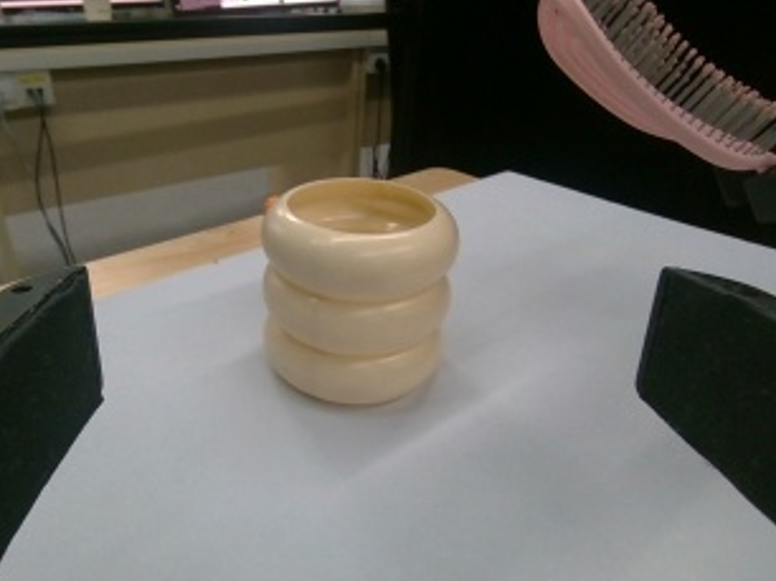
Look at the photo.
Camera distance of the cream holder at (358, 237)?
25.7 cm

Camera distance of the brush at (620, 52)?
21.6 cm

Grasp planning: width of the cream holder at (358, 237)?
9.8 cm

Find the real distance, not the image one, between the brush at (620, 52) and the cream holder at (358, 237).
12.9 cm

